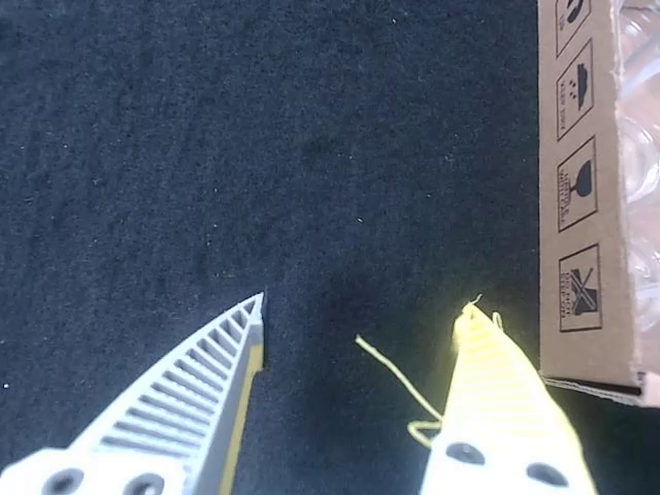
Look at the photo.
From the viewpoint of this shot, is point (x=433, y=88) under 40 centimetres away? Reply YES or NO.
YES
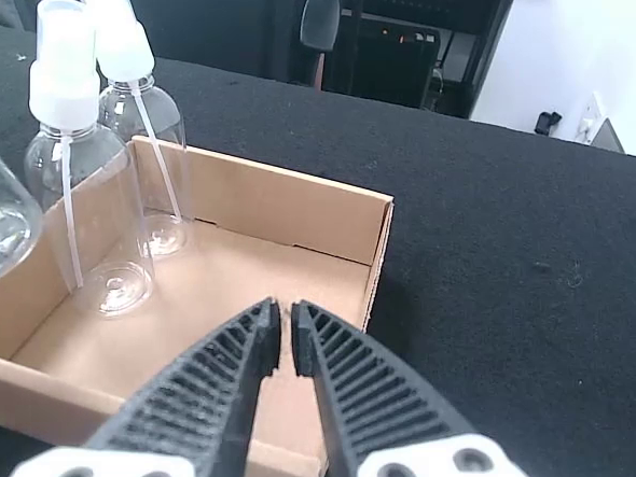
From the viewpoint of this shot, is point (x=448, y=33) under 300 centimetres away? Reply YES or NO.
YES
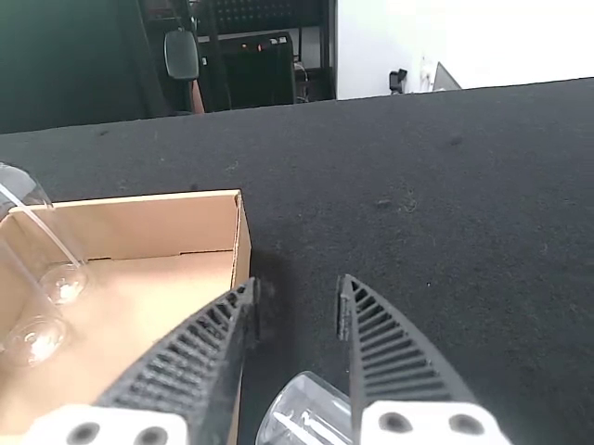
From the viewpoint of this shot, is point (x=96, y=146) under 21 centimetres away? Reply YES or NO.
NO
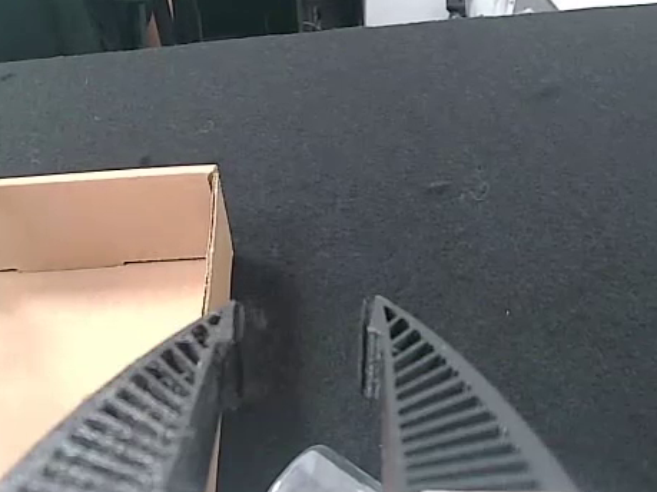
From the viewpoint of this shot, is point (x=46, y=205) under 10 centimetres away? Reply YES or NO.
NO
